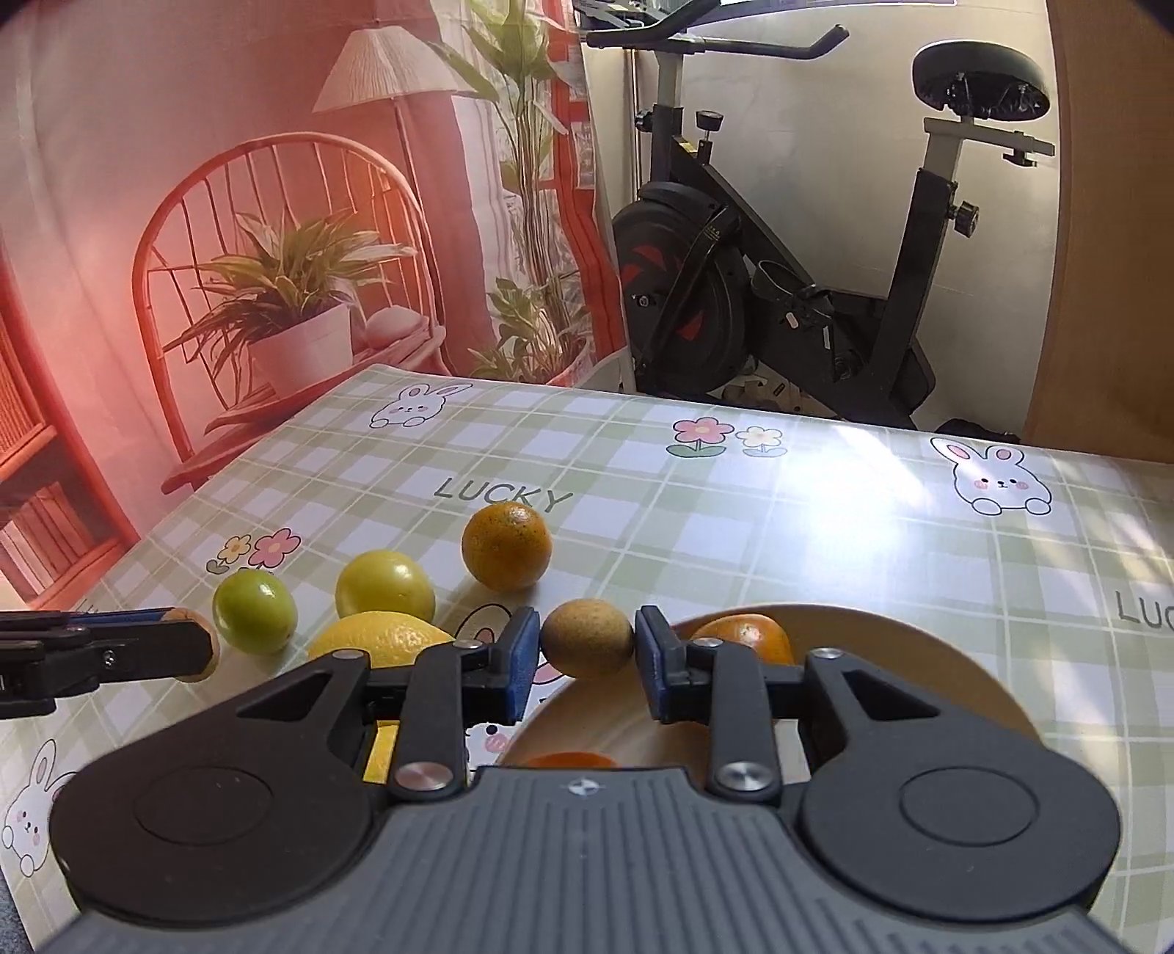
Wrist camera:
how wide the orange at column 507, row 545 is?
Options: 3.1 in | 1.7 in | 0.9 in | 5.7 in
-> 1.7 in
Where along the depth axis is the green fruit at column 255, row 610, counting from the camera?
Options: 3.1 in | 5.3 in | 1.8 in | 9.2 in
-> 9.2 in
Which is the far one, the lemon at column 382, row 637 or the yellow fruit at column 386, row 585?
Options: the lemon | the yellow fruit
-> the yellow fruit
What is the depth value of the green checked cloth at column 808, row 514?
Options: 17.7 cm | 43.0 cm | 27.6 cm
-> 27.6 cm
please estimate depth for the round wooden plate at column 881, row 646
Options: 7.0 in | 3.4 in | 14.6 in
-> 7.0 in
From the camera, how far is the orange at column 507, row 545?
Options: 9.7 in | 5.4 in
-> 9.7 in
